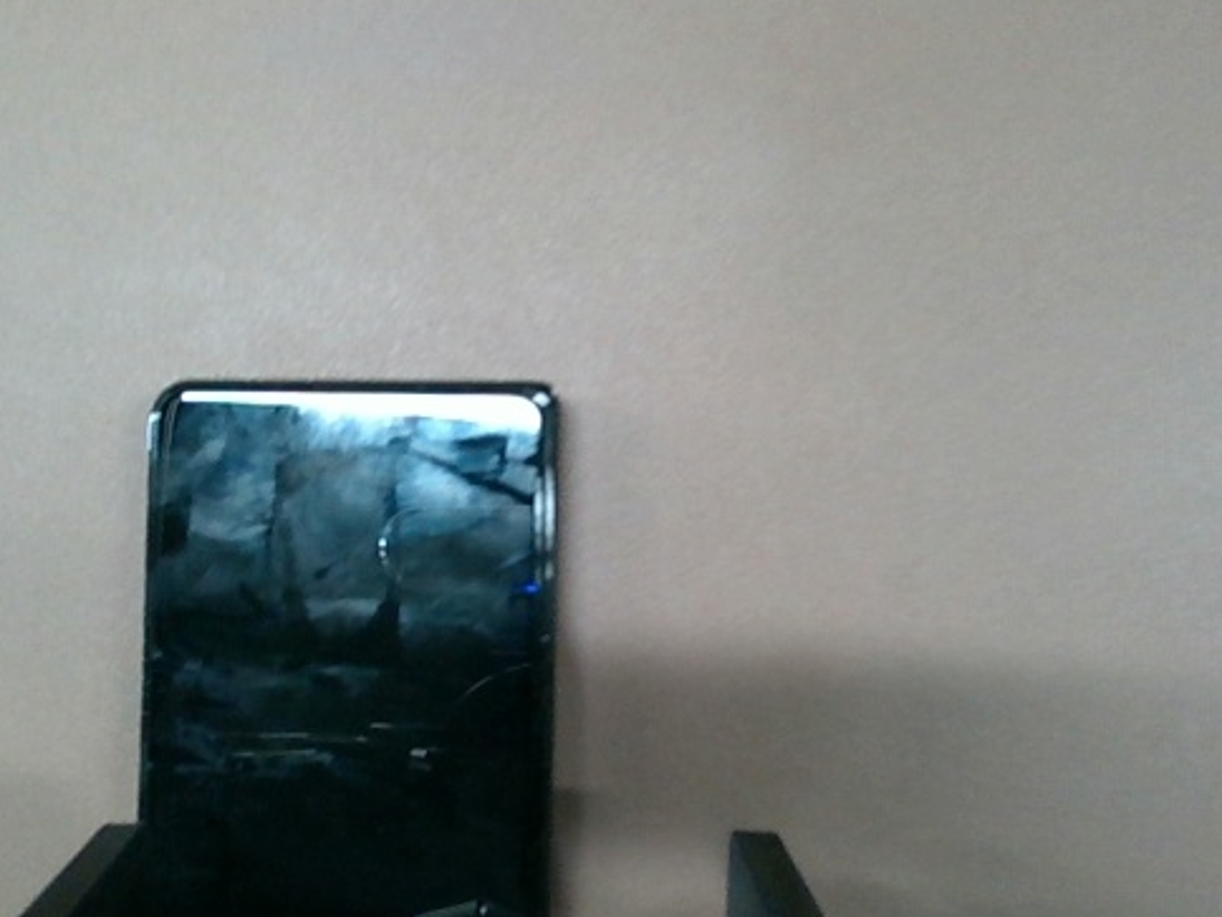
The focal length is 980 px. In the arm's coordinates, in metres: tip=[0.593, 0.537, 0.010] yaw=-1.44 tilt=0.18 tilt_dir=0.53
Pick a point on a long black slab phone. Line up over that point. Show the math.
Long black slab phone: pixel (349, 673)
Going straight down, the gripper lands at: (452, 848)
Offset right in the picture ≈ -0.018 m
Offset up in the picture ≈ 0.030 m
Picture right, in the arm's axes = (cos(yaw), sin(yaw)) = (cos(-1.44), sin(-1.44)) = (0.130, -0.991)
Picture up, in the arm's axes = (-sin(yaw), cos(yaw)) = (0.991, 0.130)
Move = offset right × picture right + offset up × picture up = -0.018 × (0.130, -0.991) + 0.030 × (0.991, 0.130) = (0.027, 0.022) m
Target = tip + move = (0.593, 0.537) + (0.027, 0.022) = (0.620, 0.559) m
Distance to move = √(0.027² + 0.022²) = 0.035 m
Lined up before the move (within 0.02 m)? 0.035 ≥ 0.02, so no
